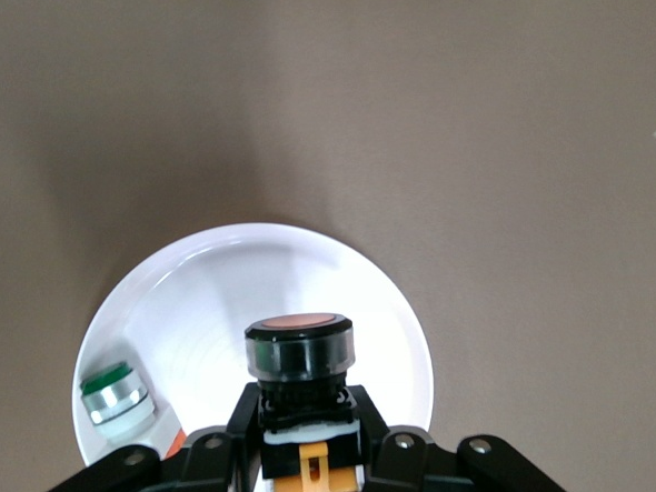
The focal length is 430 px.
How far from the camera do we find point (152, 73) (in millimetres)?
218

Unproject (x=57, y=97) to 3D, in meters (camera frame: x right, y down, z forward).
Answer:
(-0.134, -0.074, 0.214)

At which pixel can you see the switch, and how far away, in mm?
(301, 353), 123 mm

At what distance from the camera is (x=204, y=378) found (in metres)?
0.23

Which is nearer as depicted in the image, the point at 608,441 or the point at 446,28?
the point at 446,28

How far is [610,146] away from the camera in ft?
0.80

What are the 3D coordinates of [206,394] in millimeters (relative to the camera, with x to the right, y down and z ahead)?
(-65, 79, 229)

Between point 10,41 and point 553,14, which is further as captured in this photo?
point 553,14

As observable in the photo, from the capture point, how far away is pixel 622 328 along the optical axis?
0.26 meters

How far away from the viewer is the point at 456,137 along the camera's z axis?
23.6 centimetres

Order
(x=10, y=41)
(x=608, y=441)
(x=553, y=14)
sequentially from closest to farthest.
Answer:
(x=10, y=41) < (x=553, y=14) < (x=608, y=441)

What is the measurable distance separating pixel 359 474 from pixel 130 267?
0.16 metres

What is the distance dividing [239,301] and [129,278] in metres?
0.05

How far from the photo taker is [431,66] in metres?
0.23

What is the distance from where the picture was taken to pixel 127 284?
0.21m

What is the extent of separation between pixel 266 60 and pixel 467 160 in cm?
12.0

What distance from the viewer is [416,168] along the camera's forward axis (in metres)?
0.23

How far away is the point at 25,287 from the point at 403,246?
0.651 ft

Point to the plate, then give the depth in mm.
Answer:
[201, 293], 221 mm
